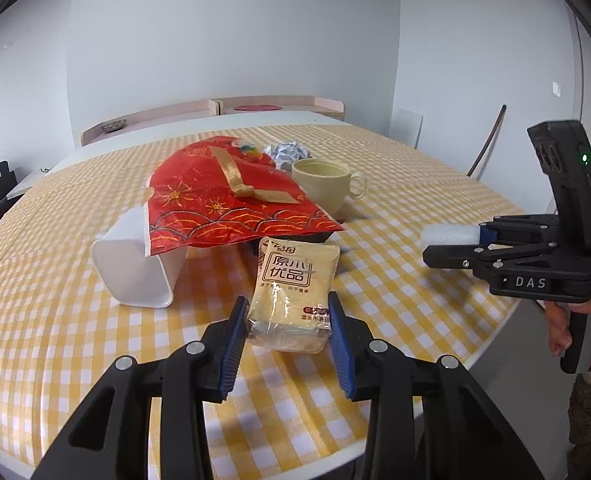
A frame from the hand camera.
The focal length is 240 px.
**Give me the direct distance from the cream mug at (322, 181) to pixel (311, 83). Measure in inches.**
Approx. 73.7 inches.

**If I drew a straight line from the red gift bag at (228, 196) to the beige tissue pack at (293, 288), how long would it be, in inches?**
Approx. 3.4 inches.

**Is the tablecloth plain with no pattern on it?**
No, the tablecloth has a checked pattern.

**am i right that the cream mug at (322, 181) is further from camera than the beige tissue pack at (293, 288)
Reply YES or NO.**
YES.

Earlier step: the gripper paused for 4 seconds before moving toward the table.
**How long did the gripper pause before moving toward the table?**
4 seconds

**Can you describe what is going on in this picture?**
A gripper with two dark jaws reaches toward a small beige packet on a yellow-and-white checked tablecloth, with a red decorated bag, a white container and a pale mug nearby, and another black device held at the right.

**Tell me the distance between the yellow checked table at (387, 252) and the foam at (450, 235). Measure in inches.**
Approx. 2.8 inches.

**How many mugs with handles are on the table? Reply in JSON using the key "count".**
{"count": 1}

